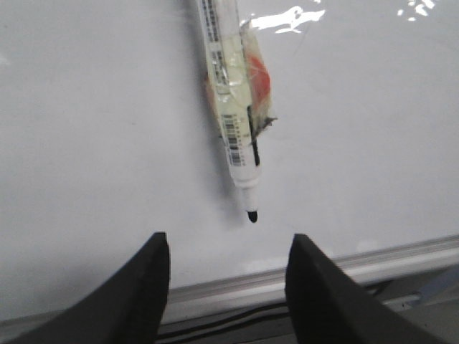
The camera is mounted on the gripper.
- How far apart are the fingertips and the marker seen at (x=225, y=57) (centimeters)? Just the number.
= 7.7
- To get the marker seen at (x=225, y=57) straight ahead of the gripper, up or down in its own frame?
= up
